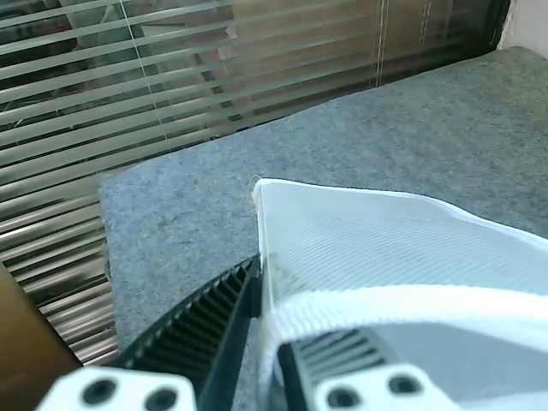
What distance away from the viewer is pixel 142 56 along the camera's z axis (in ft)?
1.800

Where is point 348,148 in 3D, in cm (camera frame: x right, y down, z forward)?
(9.5, -7.9, 50.3)

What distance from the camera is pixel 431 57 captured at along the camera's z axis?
72.8 cm

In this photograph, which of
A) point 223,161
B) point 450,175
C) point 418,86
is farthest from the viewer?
point 418,86

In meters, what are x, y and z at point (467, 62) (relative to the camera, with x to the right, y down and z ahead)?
(0.324, -0.250, 0.659)

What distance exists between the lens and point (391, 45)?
0.684m

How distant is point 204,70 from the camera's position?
0.589m

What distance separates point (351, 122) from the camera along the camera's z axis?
1.811 feet

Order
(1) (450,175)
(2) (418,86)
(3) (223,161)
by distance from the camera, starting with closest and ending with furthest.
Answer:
(1) (450,175)
(3) (223,161)
(2) (418,86)

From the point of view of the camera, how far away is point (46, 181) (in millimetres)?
574

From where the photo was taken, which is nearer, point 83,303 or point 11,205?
point 11,205

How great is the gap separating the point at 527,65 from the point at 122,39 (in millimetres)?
625

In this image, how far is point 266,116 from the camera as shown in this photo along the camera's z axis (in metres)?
0.671

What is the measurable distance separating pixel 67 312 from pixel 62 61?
1.361 ft

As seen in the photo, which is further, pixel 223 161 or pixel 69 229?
pixel 69 229

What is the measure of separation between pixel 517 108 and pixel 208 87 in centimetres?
44.7

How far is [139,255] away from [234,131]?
1.070 feet

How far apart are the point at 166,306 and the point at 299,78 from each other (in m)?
0.458

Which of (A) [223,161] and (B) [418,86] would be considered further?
(B) [418,86]

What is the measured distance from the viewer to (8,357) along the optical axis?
1.924 feet

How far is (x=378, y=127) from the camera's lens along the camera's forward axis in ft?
1.747

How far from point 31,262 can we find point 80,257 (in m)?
0.071

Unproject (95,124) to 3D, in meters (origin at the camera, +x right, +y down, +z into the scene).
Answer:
(-0.265, -0.124, 0.570)
